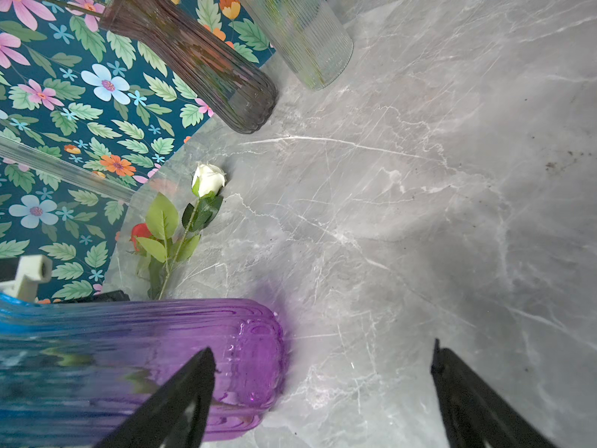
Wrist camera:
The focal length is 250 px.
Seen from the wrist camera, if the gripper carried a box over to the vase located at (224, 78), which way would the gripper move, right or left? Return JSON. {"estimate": "left"}
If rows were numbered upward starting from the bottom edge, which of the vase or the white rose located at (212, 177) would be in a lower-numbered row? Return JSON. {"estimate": "the white rose"}
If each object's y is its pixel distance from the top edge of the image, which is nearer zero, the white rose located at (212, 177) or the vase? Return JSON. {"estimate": "the vase"}
